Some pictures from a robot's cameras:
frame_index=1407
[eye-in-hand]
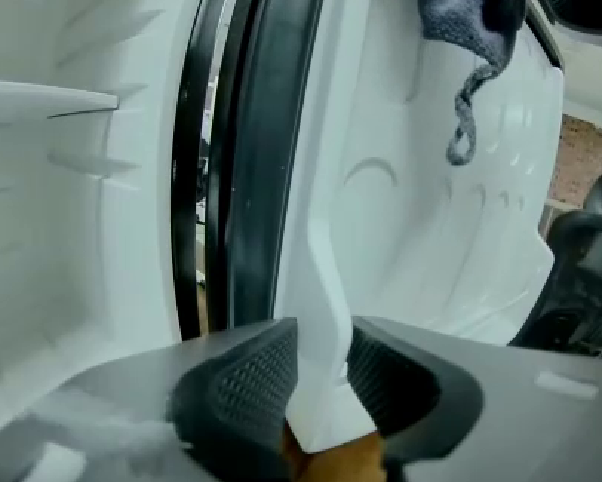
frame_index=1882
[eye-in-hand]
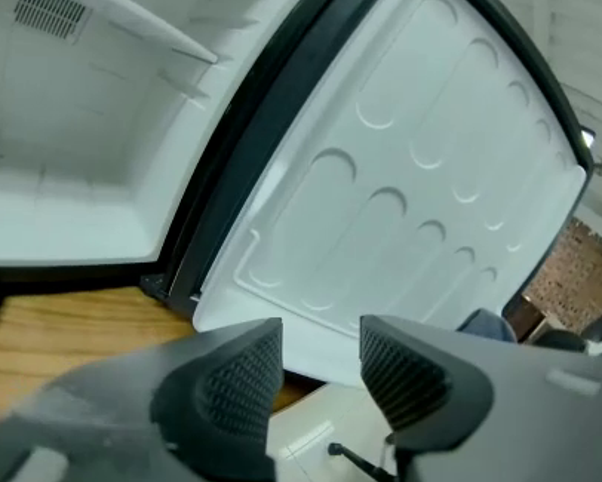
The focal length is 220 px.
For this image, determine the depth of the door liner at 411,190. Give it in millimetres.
184mm
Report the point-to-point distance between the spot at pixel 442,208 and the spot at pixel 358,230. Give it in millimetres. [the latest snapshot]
88mm
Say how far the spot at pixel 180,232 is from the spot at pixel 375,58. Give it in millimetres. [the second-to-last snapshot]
145mm
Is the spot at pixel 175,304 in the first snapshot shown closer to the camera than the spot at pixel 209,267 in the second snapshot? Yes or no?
Yes
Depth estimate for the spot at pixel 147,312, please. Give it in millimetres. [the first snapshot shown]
134mm
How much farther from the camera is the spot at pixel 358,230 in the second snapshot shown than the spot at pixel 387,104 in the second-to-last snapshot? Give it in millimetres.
96mm
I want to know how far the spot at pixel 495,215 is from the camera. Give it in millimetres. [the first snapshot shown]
188mm
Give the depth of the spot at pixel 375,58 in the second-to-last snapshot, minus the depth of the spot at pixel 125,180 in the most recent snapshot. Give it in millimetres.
-167mm
